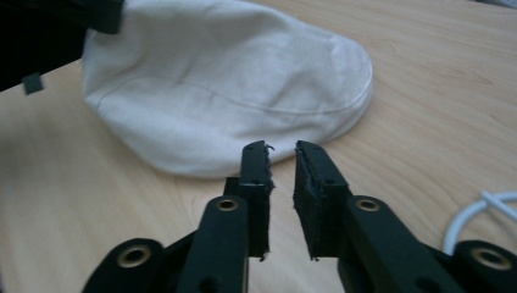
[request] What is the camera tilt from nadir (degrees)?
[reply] 42 degrees.
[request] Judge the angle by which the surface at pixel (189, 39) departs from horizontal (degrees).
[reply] 81 degrees.
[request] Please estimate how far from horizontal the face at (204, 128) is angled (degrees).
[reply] 22 degrees.
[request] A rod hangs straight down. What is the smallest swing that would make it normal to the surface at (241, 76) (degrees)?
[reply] 45 degrees.
